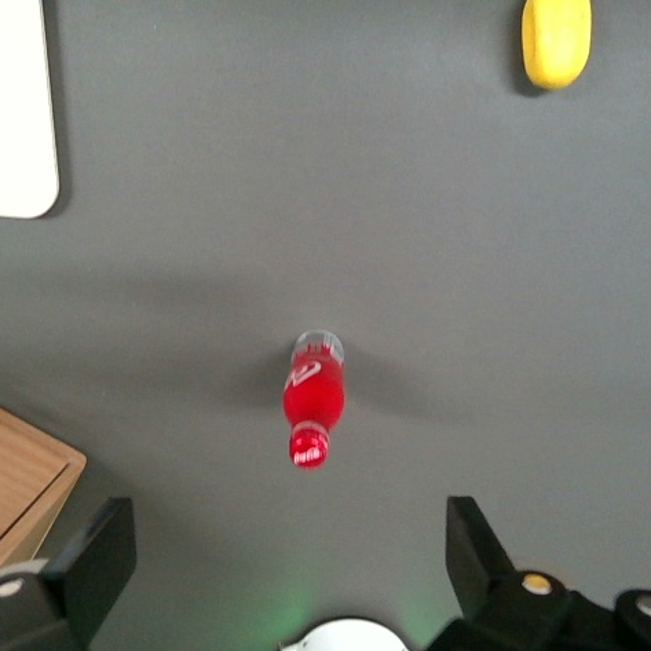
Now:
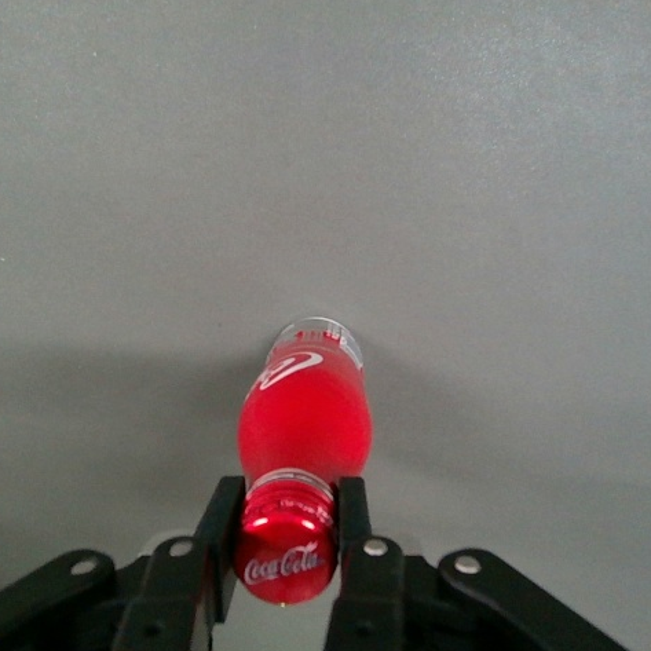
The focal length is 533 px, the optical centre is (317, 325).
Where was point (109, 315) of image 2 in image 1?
[196, 333]
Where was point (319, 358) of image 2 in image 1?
[319, 366]
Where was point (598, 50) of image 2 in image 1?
[464, 182]
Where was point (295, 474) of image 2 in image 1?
[311, 423]
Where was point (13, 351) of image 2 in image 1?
[141, 354]
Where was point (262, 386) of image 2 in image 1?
[293, 383]
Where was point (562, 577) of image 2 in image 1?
[458, 464]
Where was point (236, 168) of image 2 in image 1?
[265, 251]
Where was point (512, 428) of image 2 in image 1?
[426, 385]
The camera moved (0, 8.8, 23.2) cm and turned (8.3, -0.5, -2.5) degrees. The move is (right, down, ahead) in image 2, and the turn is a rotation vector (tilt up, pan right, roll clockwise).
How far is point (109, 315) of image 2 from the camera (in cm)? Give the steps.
Match in image 1: (196, 333)
Lens distortion: small
Without the rotation = (196, 333) rotated by (-8.3, 0.5, 2.5) degrees = (198, 406)
Parallax in y = 406 − 315 = 91 px
Pixels from centre = 406 − 325 = 81 px
Depth = (focal length × move down − pixels from centre × move ahead) / parallax = (533 × 8.8 − 81 × 23.2) / 91 = (4690.4 − 1879.2) / 91 = 2811.2 / 91 = 30.9 cm
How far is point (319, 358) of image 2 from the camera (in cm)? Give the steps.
Match in image 1: (319, 366)
Lens distortion: small
Without the rotation = (319, 366) rotated by (-8.3, 0.5, 2.5) degrees = (320, 445)
Parallax in y = 445 − 358 = 87 px
Pixels from centre = 445 − 325 = 120 px
Depth = (focal length × move down − pixels from centre × move ahead) / parallax = (533 × 8.8 − 120 × 23.2) / 87 = (4690.4 − 2784) / 87 = 1906.4 / 87 = 21.9 cm
